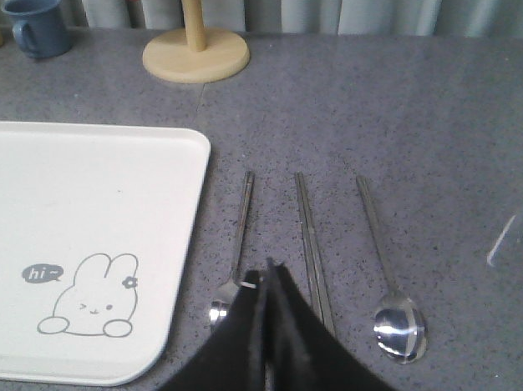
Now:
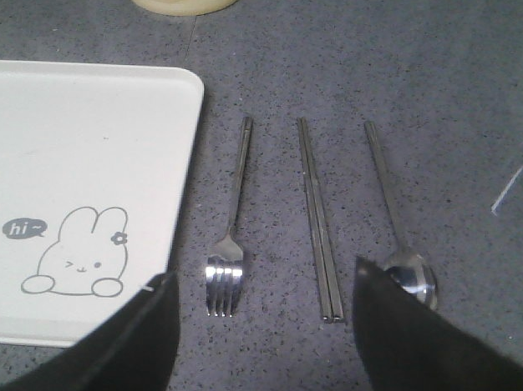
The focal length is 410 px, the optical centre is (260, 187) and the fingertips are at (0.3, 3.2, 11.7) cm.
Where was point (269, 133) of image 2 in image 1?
[269, 186]
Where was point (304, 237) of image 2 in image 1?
[302, 281]
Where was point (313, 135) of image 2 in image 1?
[310, 188]
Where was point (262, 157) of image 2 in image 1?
[263, 208]
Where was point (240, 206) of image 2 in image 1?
[242, 252]
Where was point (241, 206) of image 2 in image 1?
[243, 252]
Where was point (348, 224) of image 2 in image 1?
[343, 269]
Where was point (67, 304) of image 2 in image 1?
[79, 344]
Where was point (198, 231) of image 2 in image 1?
[203, 275]
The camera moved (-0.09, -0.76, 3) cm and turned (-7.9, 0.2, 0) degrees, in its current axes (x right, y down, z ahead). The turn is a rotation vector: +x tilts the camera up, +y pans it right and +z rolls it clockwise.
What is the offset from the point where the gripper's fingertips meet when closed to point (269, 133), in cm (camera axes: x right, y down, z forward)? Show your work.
In image 1: (269, 186)
Lens distortion: small
Without the rotation = (269, 186) rotated by (7.9, -0.2, 0) degrees = (268, 129)
Shift in y = 129 - 133 = -4 px, too small to triangulate
Estimated depth ~ 36.8 cm
Right of the camera = (x - centre x) * depth / focal length = (269 - 260) * 36.8 / 410 = 0.8 cm
Down from the camera = (y - centre y) * depth / focal length = (133 - 187) * 36.8 / 410 = -4.8 cm
Offset = (right, down, depth) - fingertips = (0.8, -4.8, 36.8) - (0.3, 3.2, 11.7) = (0.5, -8.0, 25.1) cm
Between the fingers? no
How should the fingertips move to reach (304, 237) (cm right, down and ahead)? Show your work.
In image 1: (302, 281)
Lens distortion: small
Without the rotation = (302, 281) rotated by (7.9, -0.2, 0) degrees = (300, 223)
Shift in y = 223 - 237 = -14 px
Pixels from centre = 223 - 187 = 36 px
Depth = (focal length * move down - pixels from centre * move ahead) / shift = (410 * (-0.76) - 36 * 3) / (-14) = (-311.6 - 108) / (-14) = -419.6 / (-14) = 30.0 cm
Right of the camera = (x - centre x) * depth / focal length = (304 - 260) * 30.0 / 410 = 3.2 cm
Down from the camera = (y - centre y) * depth / focal length = (237 - 187) * 30.0 / 410 = 3.7 cm
Offset = (right, down, depth) - fingertips = (3.2, 3.7, 30.0) - (0.3, 3.2, 11.7) = (2.9, 0.5, 18.3) cm
Between the fingers? no
